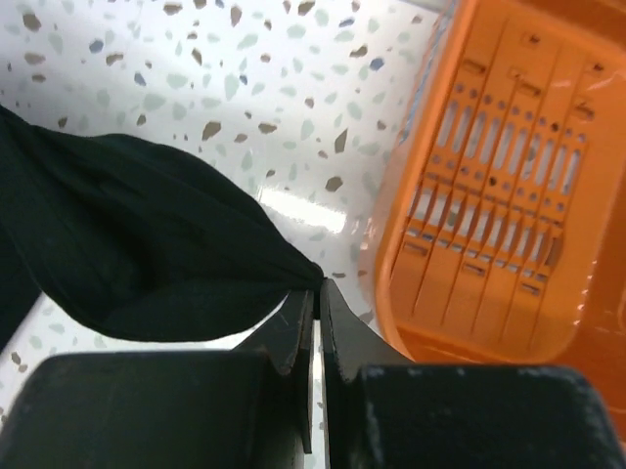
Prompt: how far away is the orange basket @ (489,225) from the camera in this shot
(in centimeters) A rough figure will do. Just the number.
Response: 39

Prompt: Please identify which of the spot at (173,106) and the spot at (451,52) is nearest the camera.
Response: spot at (451,52)

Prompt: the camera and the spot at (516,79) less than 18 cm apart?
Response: No.

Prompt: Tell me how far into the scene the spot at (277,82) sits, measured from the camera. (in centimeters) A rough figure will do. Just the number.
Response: 40

